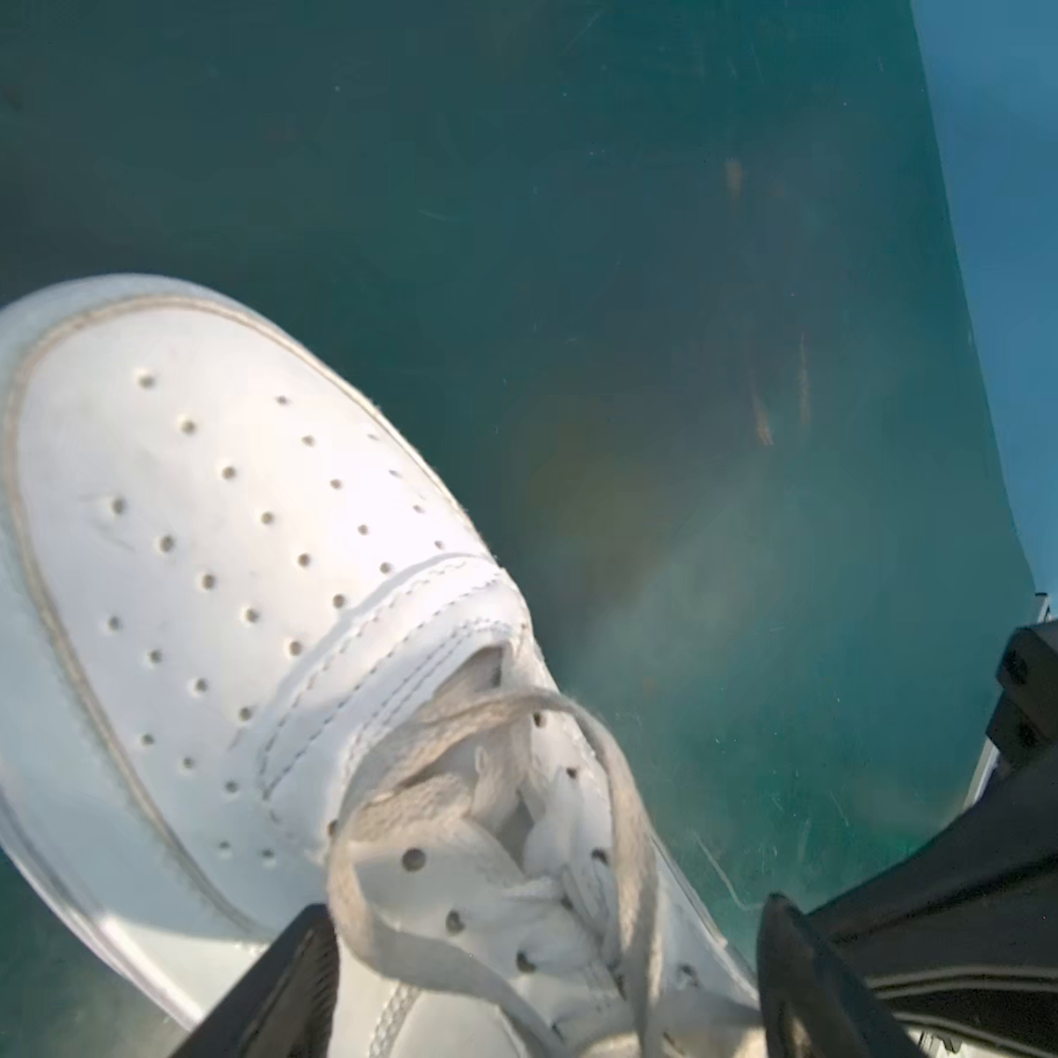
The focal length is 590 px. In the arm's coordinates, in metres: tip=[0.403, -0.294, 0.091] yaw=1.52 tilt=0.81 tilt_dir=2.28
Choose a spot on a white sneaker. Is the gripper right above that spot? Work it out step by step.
White sneaker: at (249, 714)
Where the gripper would land: (515, 911)
Offset right in the image: about -0.038 m
Offset up in the image: about 0.031 m
Image right, in the arm's axes = (cos(yaw), sin(yaw)) = (cos(1.52), sin(1.52)) = (0.051, 0.999)
Image up, in the arm's axes = (-sin(yaw), cos(yaw)) = (-0.999, 0.051)
Move = offset right * image right + offset up * image up = -0.038 * (0.051, 0.999) + 0.031 * (-0.999, 0.051) = (-0.033, -0.036) m
Goal = tip + move = (0.403, -0.294) + (-0.033, -0.036) = (0.370, -0.330) m
Length of the move = sqrt((-0.033)^2 + (-0.036)^2) = 0.049 m
Lined up (within 0.02 m)? 0.049 >= 0.02, so no
